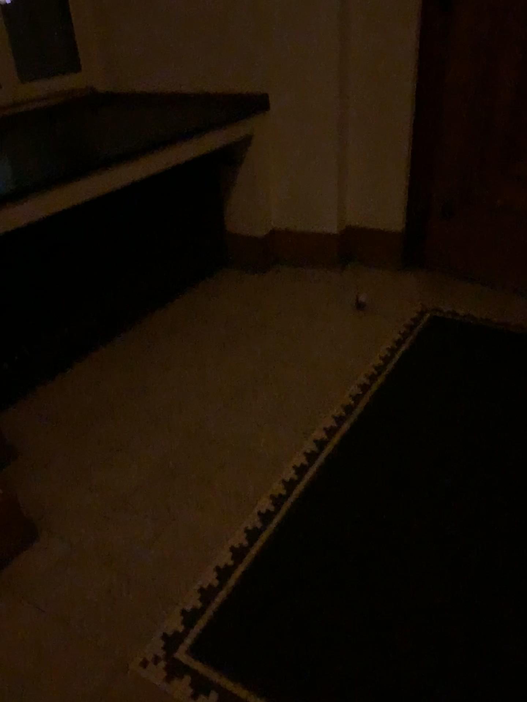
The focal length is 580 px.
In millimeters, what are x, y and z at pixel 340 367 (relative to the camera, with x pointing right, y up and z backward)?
(338, -104, -2512)

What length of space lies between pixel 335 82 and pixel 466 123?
692 millimetres

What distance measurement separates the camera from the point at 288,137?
3162 mm

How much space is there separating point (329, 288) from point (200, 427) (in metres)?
1.27

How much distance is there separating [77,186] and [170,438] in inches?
39.9

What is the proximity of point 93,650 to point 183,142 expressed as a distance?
206 cm

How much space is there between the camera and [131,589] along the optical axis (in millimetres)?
1633

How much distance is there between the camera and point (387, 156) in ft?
10.3

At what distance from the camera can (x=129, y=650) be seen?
1.48m

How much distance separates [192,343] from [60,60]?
1.97 m

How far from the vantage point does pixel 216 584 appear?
1634 millimetres

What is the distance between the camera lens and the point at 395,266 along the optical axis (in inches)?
131

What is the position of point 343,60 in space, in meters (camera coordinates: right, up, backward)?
(0.41, 1.44, -2.95)

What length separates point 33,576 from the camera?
168 cm

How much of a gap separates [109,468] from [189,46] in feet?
7.58

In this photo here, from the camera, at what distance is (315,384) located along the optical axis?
2.42 m

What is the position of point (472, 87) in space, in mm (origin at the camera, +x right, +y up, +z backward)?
(998, 1217, -2760)

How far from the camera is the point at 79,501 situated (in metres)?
1.93
